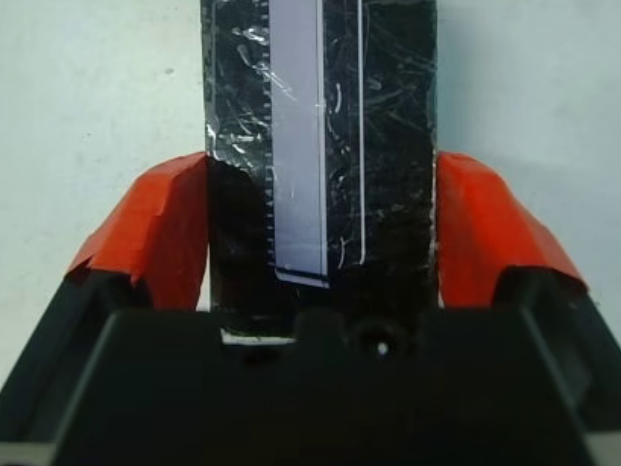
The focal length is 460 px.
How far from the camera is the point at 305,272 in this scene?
112 mm

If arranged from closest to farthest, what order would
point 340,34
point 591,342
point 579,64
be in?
point 591,342 < point 340,34 < point 579,64

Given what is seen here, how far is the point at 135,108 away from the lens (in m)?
0.14

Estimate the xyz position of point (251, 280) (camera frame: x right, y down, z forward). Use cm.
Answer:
(-1.5, 1.2, 11.5)

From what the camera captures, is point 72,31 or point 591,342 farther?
point 72,31

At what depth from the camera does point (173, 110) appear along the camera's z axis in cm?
14.3

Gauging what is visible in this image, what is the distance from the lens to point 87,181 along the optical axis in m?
0.14

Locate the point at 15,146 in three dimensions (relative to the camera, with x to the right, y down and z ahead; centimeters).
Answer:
(-9.3, -2.7, 14.4)

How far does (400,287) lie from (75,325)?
0.07 meters

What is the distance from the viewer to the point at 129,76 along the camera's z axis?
0.15m

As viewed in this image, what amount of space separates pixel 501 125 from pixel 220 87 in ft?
0.28

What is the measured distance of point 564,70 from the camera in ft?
0.46

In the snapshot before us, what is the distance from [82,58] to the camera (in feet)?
0.48

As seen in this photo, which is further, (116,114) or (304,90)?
(116,114)

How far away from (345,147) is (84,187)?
0.278 feet

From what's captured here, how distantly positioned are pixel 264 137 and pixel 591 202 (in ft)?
0.33

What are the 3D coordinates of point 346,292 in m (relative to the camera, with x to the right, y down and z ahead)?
(0.009, 0.014, 0.111)

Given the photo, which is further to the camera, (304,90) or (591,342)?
(304,90)

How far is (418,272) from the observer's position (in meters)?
0.11

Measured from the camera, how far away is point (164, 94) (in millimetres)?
144

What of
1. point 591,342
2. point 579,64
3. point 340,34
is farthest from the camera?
point 579,64

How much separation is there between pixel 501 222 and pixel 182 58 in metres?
0.11

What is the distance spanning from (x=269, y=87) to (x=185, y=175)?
0.03 meters
